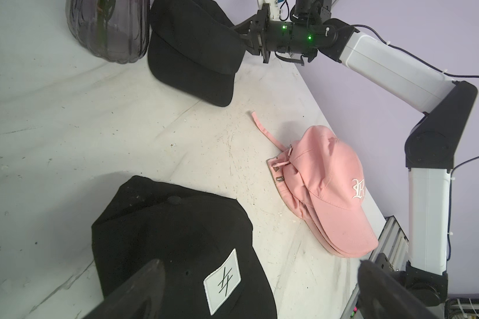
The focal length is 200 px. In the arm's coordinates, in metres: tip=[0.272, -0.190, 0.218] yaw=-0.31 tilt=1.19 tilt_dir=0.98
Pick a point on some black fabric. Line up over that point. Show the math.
Black fabric: pixel (175, 224)
Going straight down, the gripper lands at: (181, 292)
Offset right in the picture ≈ -0.022 m
Offset up in the picture ≈ 0.056 m
Picture right, in the arm's axes = (cos(yaw), sin(yaw)) = (cos(-0.31), sin(-0.31)) = (0.952, -0.305)
Picture up, in the arm's axes = (-sin(yaw), cos(yaw)) = (0.305, 0.952)
Move = offset right × picture right + offset up × picture up = -0.022 × (0.952, -0.305) + 0.056 × (0.305, 0.952) = (-0.004, 0.060) m
New position = tip + move = (0.272, -0.190) + (-0.004, 0.060) = (0.268, -0.130) m
Distance to move = √((-0.004)² + 0.060²) = 0.060 m
Lined up before the move (within 0.02 m)? 0.060 ≥ 0.02, so no
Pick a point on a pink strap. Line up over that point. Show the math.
Pink strap: pixel (270, 136)
Going straight down, the gripper lands at: (181, 292)
Offset right in the picture ≈ 0.156 m
Offset up in the picture ≈ 0.313 m
Picture right, in the arm's axes = (cos(yaw), sin(yaw)) = (cos(-0.31), sin(-0.31)) = (0.952, -0.305)
Picture up, in the arm's axes = (-sin(yaw), cos(yaw)) = (0.305, 0.952)
Move = offset right × picture right + offset up × picture up = 0.156 × (0.952, -0.305) + 0.313 × (0.305, 0.952) = (0.244, 0.250) m
New position = tip + move = (0.272, -0.190) + (0.244, 0.250) = (0.516, 0.060) m
Distance to move = √(0.244² + 0.250²) = 0.349 m
Lined up before the move (within 0.02 m)? 0.349 ≥ 0.02, so no
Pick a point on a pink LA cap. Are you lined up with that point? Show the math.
Pink LA cap: pixel (320, 172)
Going straight down, the gripper lands at: (181, 292)
Offset right in the picture ≈ 0.230 m
Offset up in the picture ≈ 0.206 m
Picture right, in the arm's axes = (cos(yaw), sin(yaw)) = (cos(-0.31), sin(-0.31)) = (0.952, -0.305)
Picture up, in the arm's axes = (-sin(yaw), cos(yaw)) = (0.305, 0.952)
Move = offset right × picture right + offset up × picture up = 0.230 × (0.952, -0.305) + 0.206 × (0.305, 0.952) = (0.282, 0.126) m
New position = tip + move = (0.272, -0.190) + (0.282, 0.126) = (0.554, -0.064) m
Distance to move = √(0.282² + 0.126²) = 0.309 m
Lined up (within 0.02 m)? 0.309 ≥ 0.02, so no
